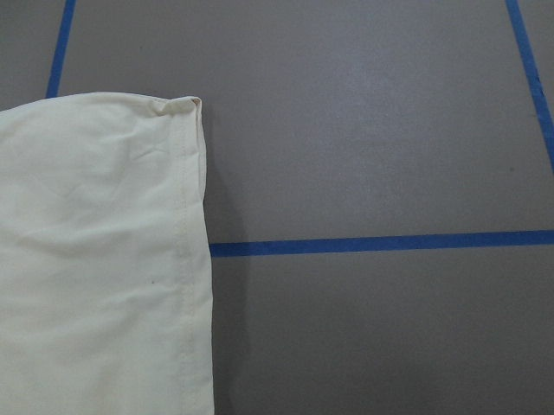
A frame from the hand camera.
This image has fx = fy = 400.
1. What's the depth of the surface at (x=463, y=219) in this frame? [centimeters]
28.1 centimeters or so.
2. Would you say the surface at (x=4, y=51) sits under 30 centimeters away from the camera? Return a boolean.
false
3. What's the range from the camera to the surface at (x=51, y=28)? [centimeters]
Around 36.9 centimeters.
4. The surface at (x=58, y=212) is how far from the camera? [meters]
Maybe 0.299 meters.
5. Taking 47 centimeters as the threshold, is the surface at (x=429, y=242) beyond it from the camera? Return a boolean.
false
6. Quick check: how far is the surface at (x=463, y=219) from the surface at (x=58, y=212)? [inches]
Looks like 11.6 inches.
